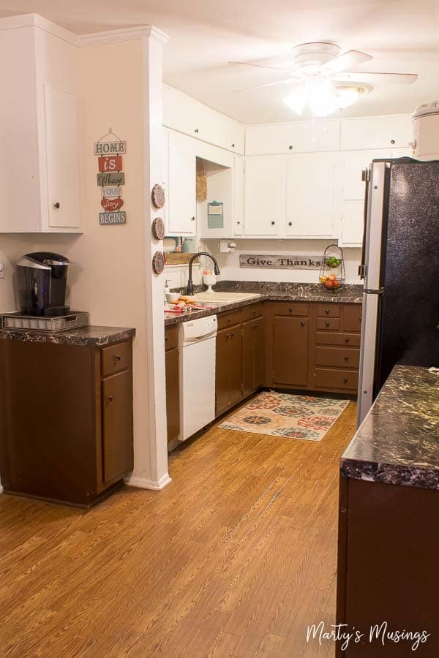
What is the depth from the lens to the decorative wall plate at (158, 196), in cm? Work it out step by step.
Edges: (157, 184), (157, 209)
True size across the line of sight: about 13.7 cm
Size in the image = 209 - 184 = 25 px
Focal length: about 610 px
Distance from the camera = focal length * true size / size in the image = 610 * 13.7 / 25 = 334.3 cm
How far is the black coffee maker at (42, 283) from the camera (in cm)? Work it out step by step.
Edges: (42, 251), (42, 315)
True size across the line of sight: about 33.6 cm
Size in the image = 315 - 251 = 64 px
Distance from the camera = focal length * true size / size in the image = 610 * 33.6 / 64 = 320.2 cm
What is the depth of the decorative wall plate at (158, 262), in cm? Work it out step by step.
Edges: (158, 251), (158, 275)
True size across the line of sight: about 13.2 cm
Size in the image = 275 - 251 = 24 px
Distance from the camera = focal length * true size / size in the image = 610 * 13.2 / 24 = 335.5 cm
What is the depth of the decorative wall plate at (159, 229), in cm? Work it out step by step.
Edges: (158, 217), (158, 240)
True size across the line of sight: about 12.8 cm
Size in the image = 240 - 217 = 23 px
Distance from the camera = focal length * true size / size in the image = 610 * 12.8 / 23 = 339.5 cm
